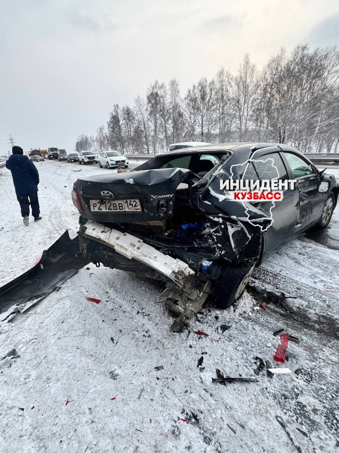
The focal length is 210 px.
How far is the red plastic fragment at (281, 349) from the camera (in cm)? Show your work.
Edge pixels: (286, 333), (278, 362)
Physical size ≈ 25.3 cm
Size in pixels = √((286 − 278)² + (362 − 333)²) = 30 px
Depth = focal length × physical size / size in pixels = 210 × 25.3 / 30 = 177.1 cm
